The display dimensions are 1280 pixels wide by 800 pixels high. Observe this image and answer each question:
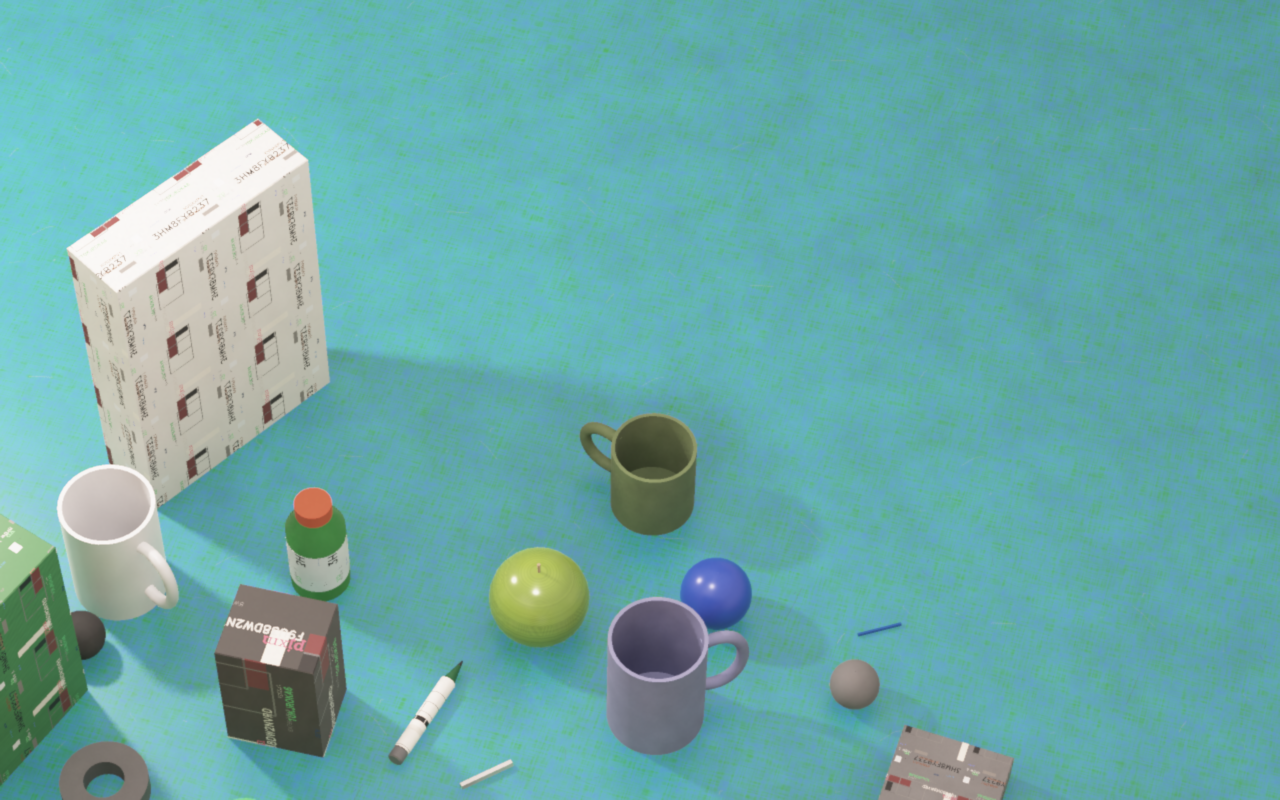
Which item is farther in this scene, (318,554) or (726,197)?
(726,197)

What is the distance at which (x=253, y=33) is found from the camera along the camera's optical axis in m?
3.02

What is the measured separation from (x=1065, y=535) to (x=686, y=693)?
38.9cm

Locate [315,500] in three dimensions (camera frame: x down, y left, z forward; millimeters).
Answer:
(80, 257, 2570)

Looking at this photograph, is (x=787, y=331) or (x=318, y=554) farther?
(x=787, y=331)

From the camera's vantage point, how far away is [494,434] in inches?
107.98

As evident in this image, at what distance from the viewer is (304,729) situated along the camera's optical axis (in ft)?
8.27

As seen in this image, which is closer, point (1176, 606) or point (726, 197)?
point (1176, 606)

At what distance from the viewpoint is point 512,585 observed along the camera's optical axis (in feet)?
8.43

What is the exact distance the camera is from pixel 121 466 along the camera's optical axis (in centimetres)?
258.2

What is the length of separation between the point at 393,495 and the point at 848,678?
1.383ft

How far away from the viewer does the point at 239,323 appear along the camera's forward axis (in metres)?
2.61

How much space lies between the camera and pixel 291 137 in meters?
2.94

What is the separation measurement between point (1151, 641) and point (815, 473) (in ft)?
1.03

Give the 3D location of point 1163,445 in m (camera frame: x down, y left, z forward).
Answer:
(0.039, -0.444, 2.748)

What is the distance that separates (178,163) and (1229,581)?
1003 mm

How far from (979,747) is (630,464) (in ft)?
1.28

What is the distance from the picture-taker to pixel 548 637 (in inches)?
101.39

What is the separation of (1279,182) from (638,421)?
671 mm

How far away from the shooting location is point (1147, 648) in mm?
2625

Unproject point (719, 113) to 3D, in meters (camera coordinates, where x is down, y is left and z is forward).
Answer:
(-0.262, -0.073, 2.965)
